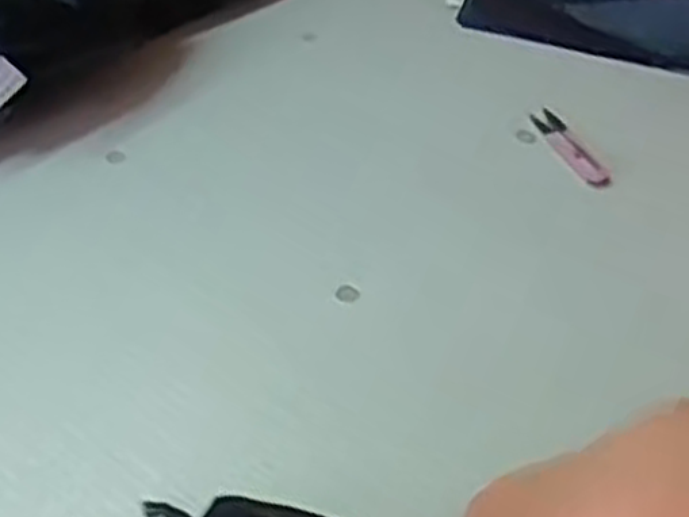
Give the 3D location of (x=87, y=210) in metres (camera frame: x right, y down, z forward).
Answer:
(-0.187, -0.035, 0.736)

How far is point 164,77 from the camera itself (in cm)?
83.5

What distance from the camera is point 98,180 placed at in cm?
75.3

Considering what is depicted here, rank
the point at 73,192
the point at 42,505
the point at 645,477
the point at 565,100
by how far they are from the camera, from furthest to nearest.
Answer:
the point at 565,100 > the point at 73,192 > the point at 42,505 > the point at 645,477

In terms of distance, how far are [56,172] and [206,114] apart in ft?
0.474

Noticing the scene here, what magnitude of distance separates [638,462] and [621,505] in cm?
1.5

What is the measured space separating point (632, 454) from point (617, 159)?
0.500m

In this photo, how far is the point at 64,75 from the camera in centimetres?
77.4

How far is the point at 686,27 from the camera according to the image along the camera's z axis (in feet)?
3.095

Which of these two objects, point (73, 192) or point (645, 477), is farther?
point (73, 192)

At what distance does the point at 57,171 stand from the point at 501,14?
1.454 ft

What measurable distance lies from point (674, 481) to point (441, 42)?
26.09 inches

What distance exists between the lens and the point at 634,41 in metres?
0.938

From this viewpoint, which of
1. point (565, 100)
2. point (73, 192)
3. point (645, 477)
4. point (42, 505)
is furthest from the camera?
point (565, 100)

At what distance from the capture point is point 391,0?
96.3 centimetres

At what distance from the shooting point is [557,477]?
13.76 inches

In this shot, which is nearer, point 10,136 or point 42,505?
point 42,505

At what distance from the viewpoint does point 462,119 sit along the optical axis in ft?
2.792

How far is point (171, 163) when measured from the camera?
78.1 centimetres

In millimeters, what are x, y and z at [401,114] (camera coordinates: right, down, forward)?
(47, -120, 855)

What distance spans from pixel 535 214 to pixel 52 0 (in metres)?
0.389

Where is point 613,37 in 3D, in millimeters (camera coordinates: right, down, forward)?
(243, -201, 945)
